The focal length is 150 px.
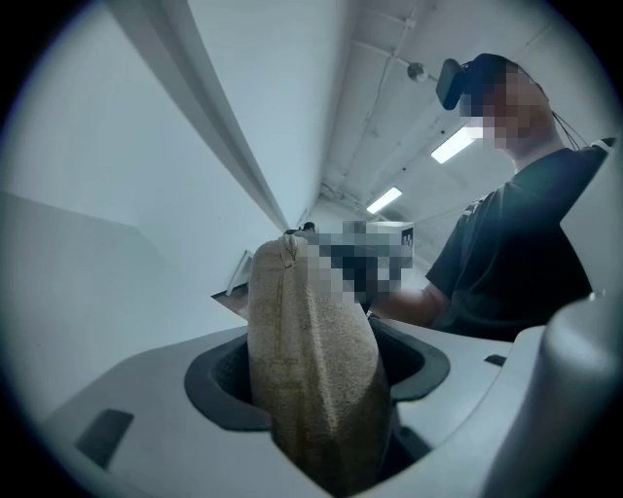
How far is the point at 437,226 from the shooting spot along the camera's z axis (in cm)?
316.9

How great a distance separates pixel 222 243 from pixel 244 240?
0.482 metres

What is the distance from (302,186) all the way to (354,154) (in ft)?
4.029

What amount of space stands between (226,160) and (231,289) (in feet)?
6.306

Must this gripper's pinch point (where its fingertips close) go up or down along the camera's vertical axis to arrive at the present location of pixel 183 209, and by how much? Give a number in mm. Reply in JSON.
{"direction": "up", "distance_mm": 302}

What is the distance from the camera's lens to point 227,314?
1.438 feet

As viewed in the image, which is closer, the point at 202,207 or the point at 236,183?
the point at 202,207

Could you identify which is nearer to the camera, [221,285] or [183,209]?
[183,209]

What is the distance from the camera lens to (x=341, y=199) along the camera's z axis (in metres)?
4.486

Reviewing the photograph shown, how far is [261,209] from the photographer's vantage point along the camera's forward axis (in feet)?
6.041

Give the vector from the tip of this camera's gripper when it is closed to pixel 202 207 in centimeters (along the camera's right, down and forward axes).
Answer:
(-84.1, -35.1, 78.3)

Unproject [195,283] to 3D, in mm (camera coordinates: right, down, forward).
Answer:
(-1232, 354, 1212)

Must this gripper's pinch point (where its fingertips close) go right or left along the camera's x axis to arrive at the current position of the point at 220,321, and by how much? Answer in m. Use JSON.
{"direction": "left", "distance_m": 0.313}

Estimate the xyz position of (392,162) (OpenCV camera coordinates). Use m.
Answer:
(1.437, -1.645, 2.417)

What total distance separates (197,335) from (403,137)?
302.5cm

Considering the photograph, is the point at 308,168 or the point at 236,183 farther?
the point at 308,168

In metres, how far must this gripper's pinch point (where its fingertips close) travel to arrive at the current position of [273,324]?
0.049

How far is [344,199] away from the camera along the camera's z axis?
4414mm

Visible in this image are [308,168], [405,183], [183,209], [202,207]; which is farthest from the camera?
[405,183]

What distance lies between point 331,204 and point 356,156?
2197 mm

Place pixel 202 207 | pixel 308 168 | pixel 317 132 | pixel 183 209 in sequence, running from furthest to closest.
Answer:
pixel 308 168 > pixel 317 132 > pixel 202 207 > pixel 183 209

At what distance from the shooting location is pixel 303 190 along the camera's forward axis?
2634mm

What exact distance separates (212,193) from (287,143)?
0.825m

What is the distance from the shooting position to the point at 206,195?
869 millimetres

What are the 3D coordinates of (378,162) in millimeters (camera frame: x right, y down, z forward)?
(1212, -1723, 2599)

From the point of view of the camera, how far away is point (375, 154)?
2.437 meters

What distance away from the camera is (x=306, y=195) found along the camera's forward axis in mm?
3106
